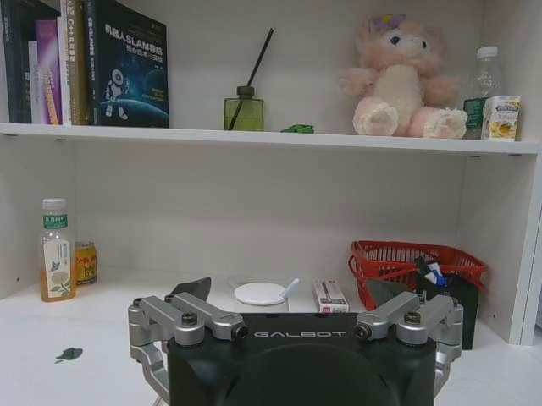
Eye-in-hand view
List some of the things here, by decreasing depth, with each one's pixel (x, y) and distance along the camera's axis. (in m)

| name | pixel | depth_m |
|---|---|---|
| red plastic basket | [402, 245] | 0.796 |
| green glass diffuser bottle | [245, 112] | 0.759 |
| yellow can | [85, 251] | 0.739 |
| book | [127, 55] | 0.691 |
| white small box | [329, 298] | 0.691 |
| book | [36, 94] | 0.671 |
| clear plastic bottle | [58, 277] | 0.659 |
| book | [19, 17] | 0.645 |
| pink plush toy | [401, 90] | 0.644 |
| book | [47, 30] | 0.641 |
| book | [61, 22] | 0.629 |
| book | [77, 68] | 0.623 |
| clear plastic bottle | [486, 84] | 0.611 |
| white small box | [501, 112] | 0.566 |
| black box | [466, 293] | 0.536 |

